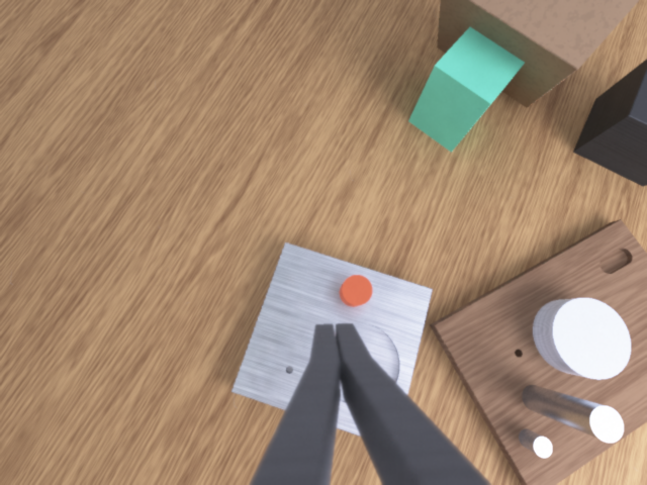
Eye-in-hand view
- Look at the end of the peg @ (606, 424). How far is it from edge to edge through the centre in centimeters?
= 1.7
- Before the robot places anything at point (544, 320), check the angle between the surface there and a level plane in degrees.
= 90
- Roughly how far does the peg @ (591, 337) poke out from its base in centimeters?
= 2.0
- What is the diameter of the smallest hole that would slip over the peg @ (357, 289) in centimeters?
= 2.0
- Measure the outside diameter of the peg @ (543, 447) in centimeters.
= 1.2
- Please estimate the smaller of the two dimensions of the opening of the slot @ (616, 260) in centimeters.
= 1.3
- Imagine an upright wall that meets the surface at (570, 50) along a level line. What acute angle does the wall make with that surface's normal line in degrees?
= 31
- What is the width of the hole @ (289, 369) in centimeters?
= 0.5
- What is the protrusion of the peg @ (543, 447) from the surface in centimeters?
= 1.5
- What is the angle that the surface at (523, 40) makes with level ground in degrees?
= 60
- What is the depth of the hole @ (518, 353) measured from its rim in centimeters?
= 0.7
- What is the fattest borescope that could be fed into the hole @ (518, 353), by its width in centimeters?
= 0.6
